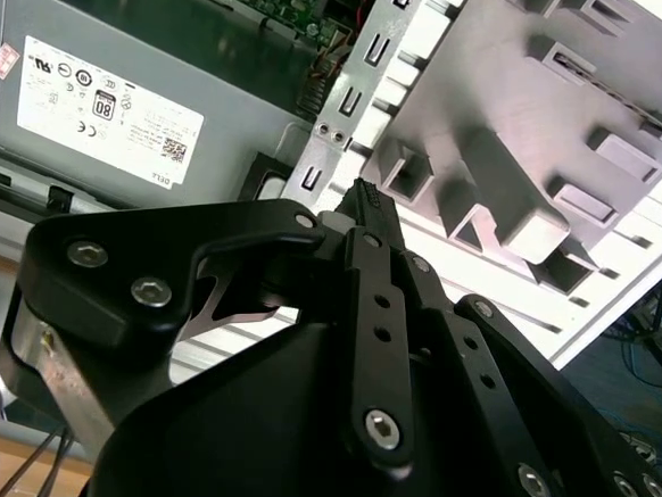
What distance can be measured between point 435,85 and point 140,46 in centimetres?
21.9

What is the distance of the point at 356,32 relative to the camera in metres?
0.18

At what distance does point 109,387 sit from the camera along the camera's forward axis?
0.235ft

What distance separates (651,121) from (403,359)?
34.5cm

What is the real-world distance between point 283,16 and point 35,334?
0.917 ft

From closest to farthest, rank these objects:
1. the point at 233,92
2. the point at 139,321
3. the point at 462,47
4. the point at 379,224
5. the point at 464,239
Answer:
1. the point at 139,321
2. the point at 379,224
3. the point at 233,92
4. the point at 462,47
5. the point at 464,239

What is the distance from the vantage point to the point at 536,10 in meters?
0.28

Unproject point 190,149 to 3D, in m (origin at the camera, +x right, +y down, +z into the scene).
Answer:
(-0.064, -0.045, 0.206)

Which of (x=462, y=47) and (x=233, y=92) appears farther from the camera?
(x=462, y=47)

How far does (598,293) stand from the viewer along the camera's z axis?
1.436ft

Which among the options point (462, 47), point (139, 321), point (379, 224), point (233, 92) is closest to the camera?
point (139, 321)

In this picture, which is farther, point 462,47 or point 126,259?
point 462,47

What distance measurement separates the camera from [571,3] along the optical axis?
289mm

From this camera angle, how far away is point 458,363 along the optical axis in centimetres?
8.9

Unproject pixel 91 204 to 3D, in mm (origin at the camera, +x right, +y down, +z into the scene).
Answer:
(-114, -21, 213)

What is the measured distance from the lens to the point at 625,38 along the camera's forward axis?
1.003 feet

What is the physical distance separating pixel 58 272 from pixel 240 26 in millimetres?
282

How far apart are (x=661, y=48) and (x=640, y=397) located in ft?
5.99

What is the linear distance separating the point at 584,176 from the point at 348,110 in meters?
0.27

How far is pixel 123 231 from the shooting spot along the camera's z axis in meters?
0.09

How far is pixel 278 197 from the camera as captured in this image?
204 millimetres

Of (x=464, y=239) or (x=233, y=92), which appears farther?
(x=464, y=239)

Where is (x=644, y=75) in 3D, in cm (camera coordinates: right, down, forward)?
(22.8, -12.6, 31.9)
